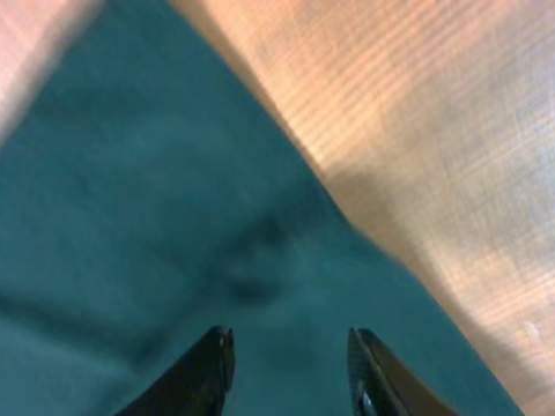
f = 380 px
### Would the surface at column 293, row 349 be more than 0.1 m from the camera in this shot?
yes

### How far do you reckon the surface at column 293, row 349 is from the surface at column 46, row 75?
roughly 0.161 m

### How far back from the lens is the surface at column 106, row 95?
roughly 0.157 m

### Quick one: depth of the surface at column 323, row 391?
roughly 0.162 m

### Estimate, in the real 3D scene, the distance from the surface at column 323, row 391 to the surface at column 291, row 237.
roughly 0.071 m

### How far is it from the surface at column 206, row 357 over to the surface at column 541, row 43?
roughly 0.134 m

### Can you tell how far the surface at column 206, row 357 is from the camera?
roughly 0.074 m

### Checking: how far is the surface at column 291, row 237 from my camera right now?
roughly 0.147 m

